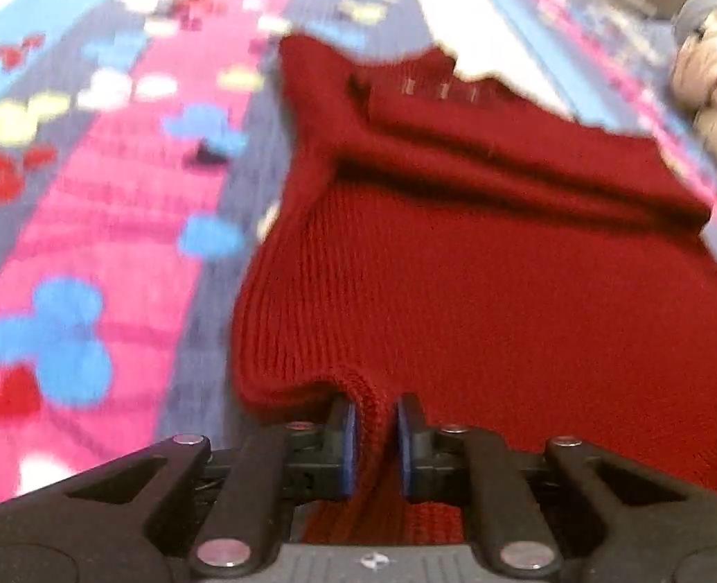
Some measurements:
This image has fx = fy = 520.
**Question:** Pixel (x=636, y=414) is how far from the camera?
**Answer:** 284 mm.

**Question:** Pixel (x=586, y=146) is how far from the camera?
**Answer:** 477 mm.

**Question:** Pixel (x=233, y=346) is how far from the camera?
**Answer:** 243 mm.

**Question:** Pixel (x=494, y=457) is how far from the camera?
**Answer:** 91 mm.

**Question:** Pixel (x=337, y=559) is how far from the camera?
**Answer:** 61 mm.

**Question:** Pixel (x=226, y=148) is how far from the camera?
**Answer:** 360 mm.

